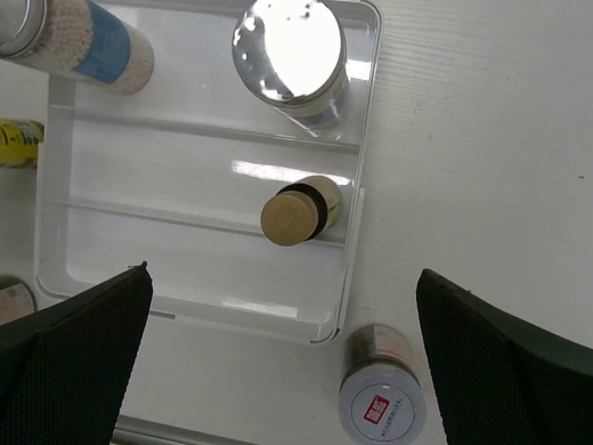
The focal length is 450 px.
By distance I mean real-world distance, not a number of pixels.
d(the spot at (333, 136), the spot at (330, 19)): 15.7 centimetres.
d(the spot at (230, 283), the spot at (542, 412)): 35.0 centimetres.
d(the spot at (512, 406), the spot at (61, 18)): 30.4 centimetres.
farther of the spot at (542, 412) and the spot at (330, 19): The spot at (330, 19).
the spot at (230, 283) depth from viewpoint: 40.6 centimetres.
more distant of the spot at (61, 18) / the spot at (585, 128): The spot at (585, 128).
